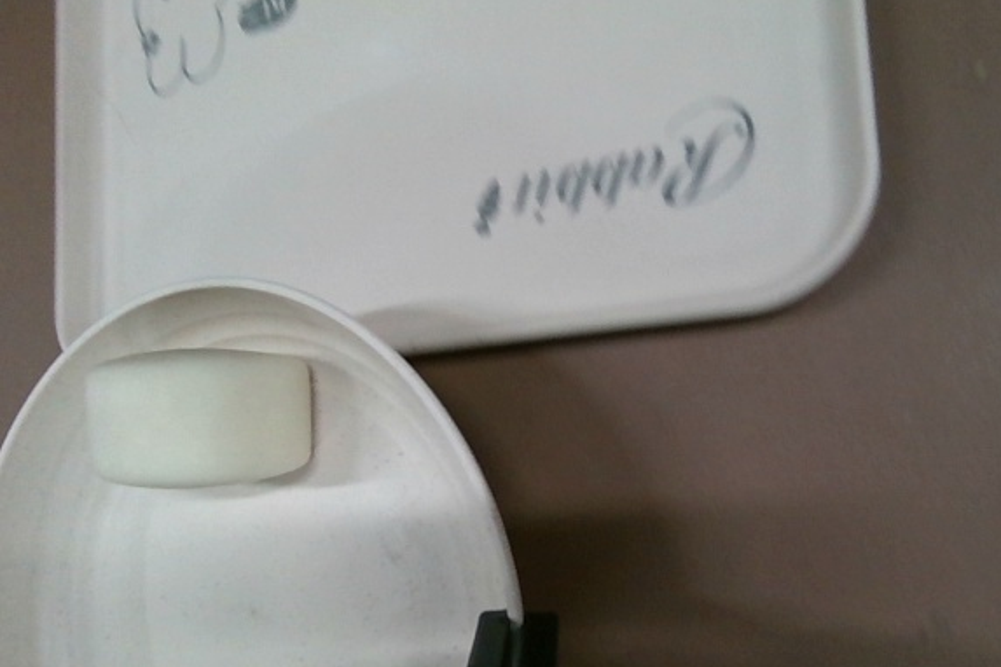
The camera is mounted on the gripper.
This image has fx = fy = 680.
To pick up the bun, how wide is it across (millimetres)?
37 mm
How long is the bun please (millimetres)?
59 mm
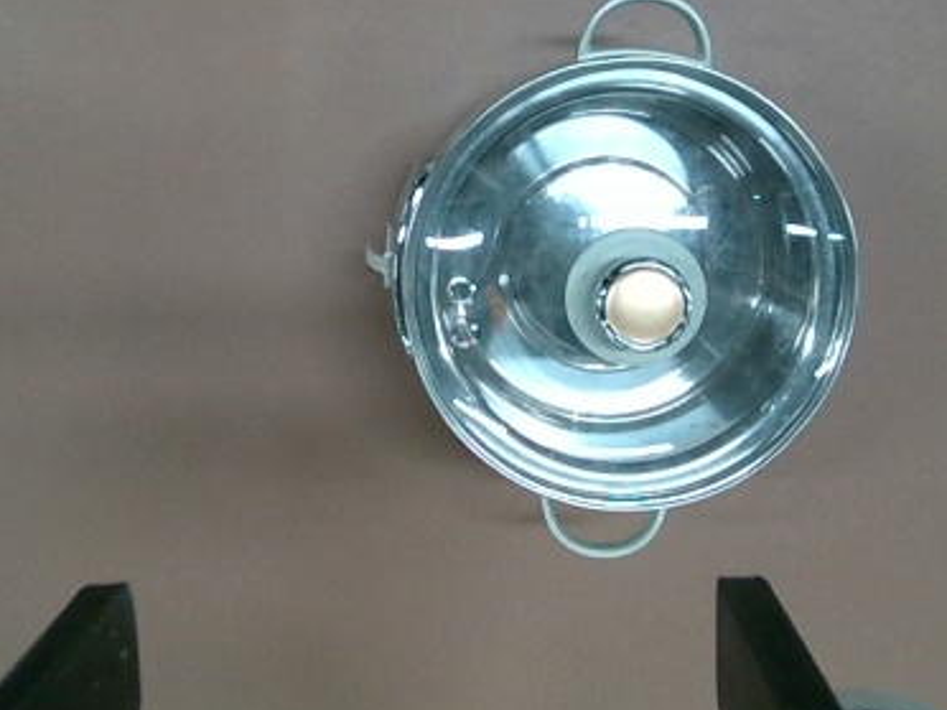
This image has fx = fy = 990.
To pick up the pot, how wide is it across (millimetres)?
252 mm
